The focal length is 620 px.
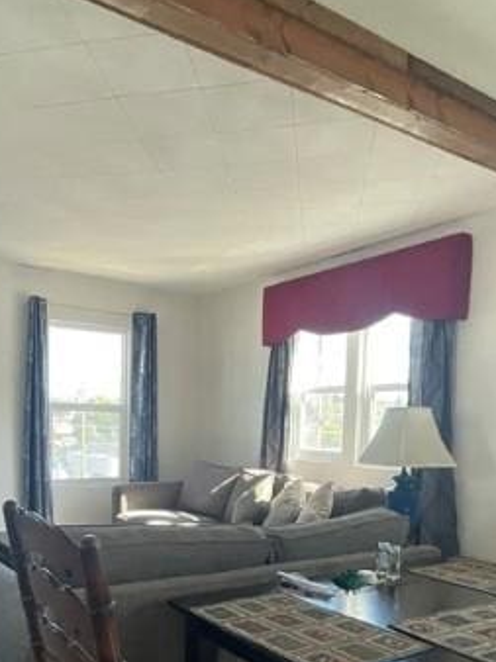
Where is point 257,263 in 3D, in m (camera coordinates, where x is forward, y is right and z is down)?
(4.90, 0.05, -0.44)

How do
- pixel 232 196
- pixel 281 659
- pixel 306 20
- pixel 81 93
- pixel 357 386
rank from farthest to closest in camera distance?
pixel 357 386, pixel 232 196, pixel 81 93, pixel 306 20, pixel 281 659

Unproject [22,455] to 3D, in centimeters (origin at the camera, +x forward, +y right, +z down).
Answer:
(476, -181, 101)

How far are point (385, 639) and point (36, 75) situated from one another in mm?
2104

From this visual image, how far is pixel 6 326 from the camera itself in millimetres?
4853

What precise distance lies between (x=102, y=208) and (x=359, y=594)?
2660mm

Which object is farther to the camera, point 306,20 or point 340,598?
point 306,20

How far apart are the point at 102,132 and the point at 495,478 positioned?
2660 millimetres

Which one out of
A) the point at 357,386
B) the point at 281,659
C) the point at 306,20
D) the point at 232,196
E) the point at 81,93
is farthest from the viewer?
the point at 357,386

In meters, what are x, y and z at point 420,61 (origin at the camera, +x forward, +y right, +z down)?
(2.35, 0.55, -0.84)

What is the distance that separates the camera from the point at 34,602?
1.08 meters

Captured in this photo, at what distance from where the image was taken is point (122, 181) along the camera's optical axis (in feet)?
10.7

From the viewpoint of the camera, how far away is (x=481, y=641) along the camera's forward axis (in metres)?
1.36

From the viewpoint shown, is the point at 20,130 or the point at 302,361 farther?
the point at 302,361

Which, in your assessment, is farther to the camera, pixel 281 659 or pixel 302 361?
pixel 302 361

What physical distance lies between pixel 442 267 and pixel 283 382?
1.57m

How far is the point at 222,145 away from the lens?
9.50 feet

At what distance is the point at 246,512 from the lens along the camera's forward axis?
4256 millimetres

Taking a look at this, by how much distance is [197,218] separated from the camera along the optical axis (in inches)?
150

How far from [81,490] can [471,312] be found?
334 centimetres

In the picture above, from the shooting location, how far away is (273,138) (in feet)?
9.31

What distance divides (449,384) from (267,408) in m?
1.62

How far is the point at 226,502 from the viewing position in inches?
179
